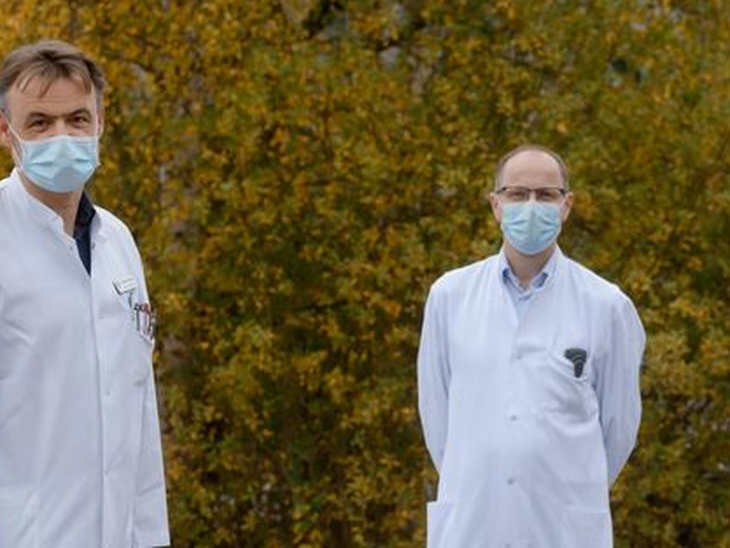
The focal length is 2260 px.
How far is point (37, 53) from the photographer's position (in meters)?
4.97

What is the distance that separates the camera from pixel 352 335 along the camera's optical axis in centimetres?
1738

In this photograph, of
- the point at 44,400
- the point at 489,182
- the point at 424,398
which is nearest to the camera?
the point at 44,400

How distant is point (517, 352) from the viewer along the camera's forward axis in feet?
21.0

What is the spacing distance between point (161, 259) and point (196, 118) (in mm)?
1067

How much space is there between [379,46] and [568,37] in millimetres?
1494

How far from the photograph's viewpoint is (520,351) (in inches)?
252

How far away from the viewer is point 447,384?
663cm

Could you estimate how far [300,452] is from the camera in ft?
58.6

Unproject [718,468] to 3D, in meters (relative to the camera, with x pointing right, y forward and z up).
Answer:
(2.76, 17.57, -1.52)

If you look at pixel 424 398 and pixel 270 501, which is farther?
pixel 270 501

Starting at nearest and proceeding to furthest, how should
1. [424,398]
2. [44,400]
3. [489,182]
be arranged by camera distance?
[44,400], [424,398], [489,182]

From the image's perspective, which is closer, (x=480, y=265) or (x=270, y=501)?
(x=480, y=265)

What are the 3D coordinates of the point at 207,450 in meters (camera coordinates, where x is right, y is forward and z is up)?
(-1.22, 17.57, -1.37)

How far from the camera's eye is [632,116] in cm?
1709

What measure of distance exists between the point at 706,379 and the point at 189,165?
13.7ft

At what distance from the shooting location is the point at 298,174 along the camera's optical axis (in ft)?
55.5

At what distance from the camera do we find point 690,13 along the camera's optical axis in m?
18.0

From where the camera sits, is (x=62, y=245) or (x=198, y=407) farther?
(x=198, y=407)

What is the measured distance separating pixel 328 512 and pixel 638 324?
11097 millimetres

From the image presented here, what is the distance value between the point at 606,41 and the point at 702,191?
139 cm

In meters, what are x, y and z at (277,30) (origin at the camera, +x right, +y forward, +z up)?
(-0.64, 16.71, 1.78)

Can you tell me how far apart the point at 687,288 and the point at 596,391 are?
1068cm
